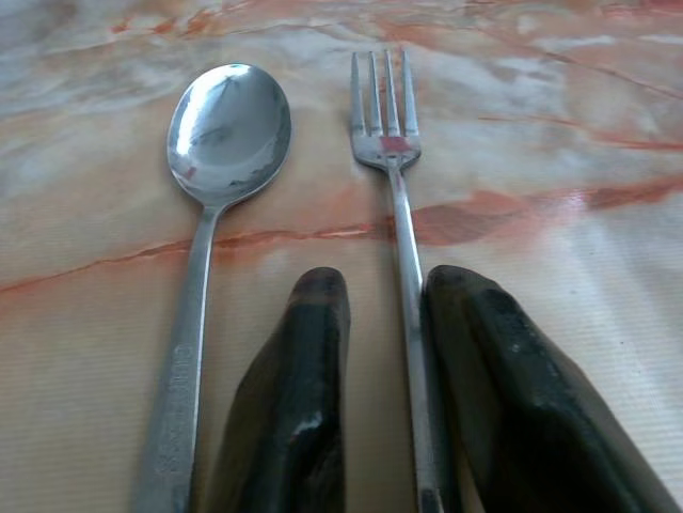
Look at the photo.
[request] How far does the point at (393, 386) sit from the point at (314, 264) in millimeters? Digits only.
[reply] 40
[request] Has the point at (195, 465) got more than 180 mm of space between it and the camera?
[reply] Nope
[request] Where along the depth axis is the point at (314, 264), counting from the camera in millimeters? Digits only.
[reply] 118
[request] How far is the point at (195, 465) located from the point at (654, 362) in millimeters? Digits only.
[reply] 102
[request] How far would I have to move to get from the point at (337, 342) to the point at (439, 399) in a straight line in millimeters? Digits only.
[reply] 30
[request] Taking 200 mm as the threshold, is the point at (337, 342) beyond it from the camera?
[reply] Nope
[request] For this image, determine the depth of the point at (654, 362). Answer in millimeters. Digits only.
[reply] 96
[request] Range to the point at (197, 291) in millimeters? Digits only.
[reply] 110
